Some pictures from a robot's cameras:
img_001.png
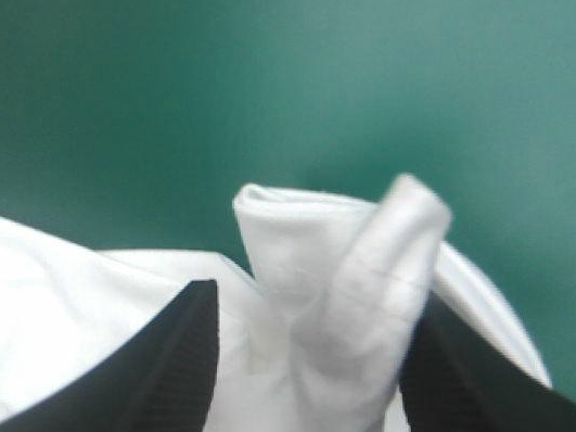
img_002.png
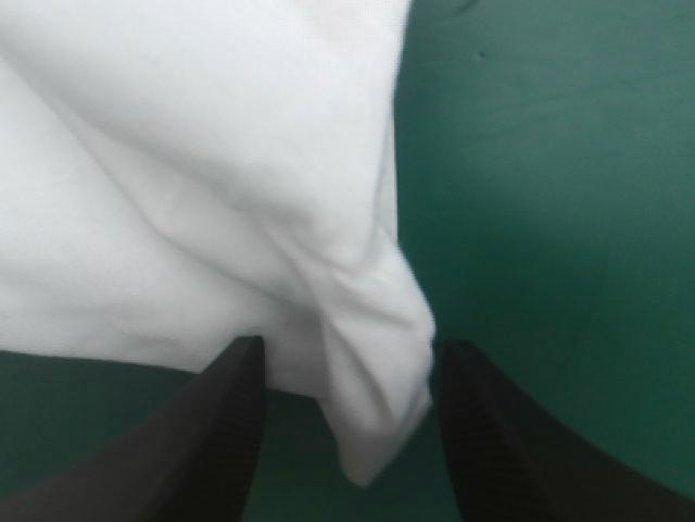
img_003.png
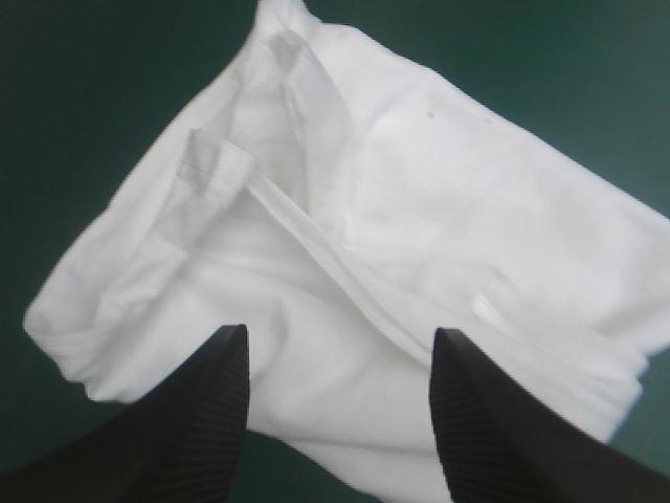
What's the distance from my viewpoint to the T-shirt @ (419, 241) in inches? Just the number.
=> 10.0
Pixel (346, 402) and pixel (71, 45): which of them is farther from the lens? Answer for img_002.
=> pixel (346, 402)
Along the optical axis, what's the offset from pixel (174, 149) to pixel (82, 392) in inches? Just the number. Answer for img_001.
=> -3.4
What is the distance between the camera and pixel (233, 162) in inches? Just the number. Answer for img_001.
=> 6.3
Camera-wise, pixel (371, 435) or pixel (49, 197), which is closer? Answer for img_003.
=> pixel (371, 435)
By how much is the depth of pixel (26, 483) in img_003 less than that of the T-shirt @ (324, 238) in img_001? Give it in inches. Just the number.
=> 2.8
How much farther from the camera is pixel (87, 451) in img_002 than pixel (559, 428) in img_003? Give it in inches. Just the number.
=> 2.5
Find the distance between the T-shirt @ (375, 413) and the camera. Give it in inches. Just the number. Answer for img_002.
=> 4.5
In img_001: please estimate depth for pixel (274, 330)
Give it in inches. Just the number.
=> 5.9
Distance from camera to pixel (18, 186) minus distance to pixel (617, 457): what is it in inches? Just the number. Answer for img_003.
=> 10.6
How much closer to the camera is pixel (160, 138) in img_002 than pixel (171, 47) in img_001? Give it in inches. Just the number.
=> 2.9
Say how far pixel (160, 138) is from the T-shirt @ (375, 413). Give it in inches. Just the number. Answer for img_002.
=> 2.7
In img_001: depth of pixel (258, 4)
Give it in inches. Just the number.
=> 6.1
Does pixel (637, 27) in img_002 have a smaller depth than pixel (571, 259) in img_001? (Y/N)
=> Y
